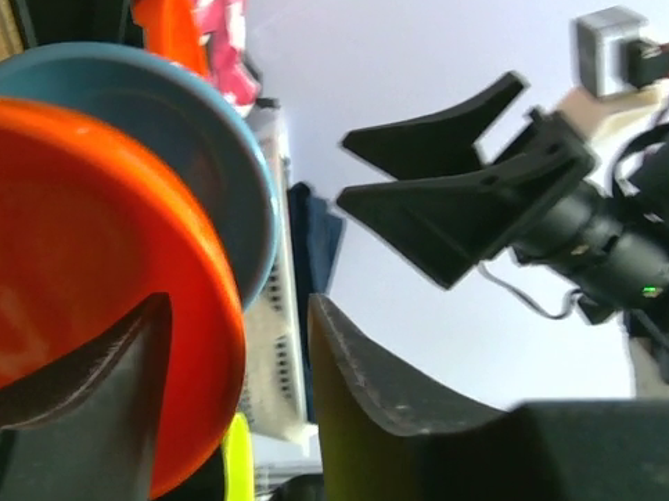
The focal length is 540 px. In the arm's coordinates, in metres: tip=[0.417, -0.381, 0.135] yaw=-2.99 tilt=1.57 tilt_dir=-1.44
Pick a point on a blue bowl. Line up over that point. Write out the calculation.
Blue bowl: at (189, 134)
Spot straight below the gripper: (7, 327)
Gap right in the picture ≈ -0.016 m, ignoring height (the point only appears right of the landing spot because of the viewpoint)
Gap up in the picture ≈ 0.057 m
Picture right, in the arm's axes = (cos(yaw), sin(yaw)) = (cos(-2.99), sin(-2.99)) = (-0.989, -0.151)
Picture up, in the arm's axes = (-sin(yaw), cos(yaw)) = (0.151, -0.989)
Move = gap right × picture right + gap up × picture up = -0.016 × (-0.989, -0.151) + 0.057 × (0.151, -0.989) = (0.024, -0.054) m
Goal = tip + move = (0.417, -0.381) + (0.024, -0.054) = (0.441, -0.435) m
Distance to move = √(0.024² + (-0.054)²) = 0.059 m
Lined up already (within 0.02 m)? 0.059 ≥ 0.02, so no
